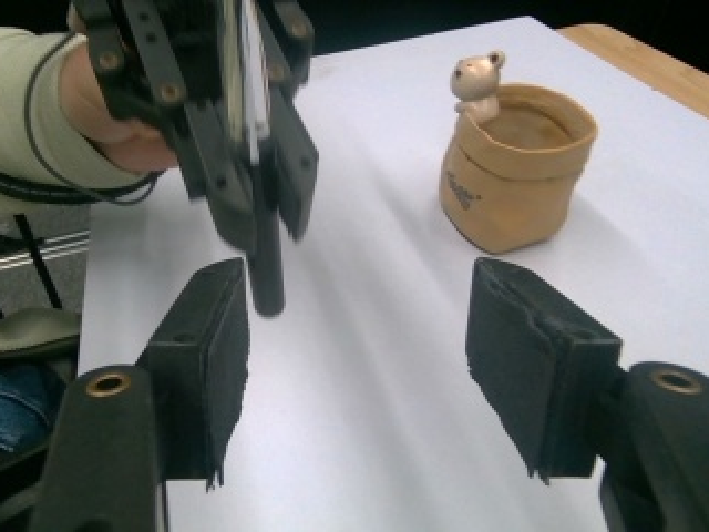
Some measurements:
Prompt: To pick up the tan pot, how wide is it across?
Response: Close to 7.3 cm.

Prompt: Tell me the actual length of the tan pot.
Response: 10.4 cm.

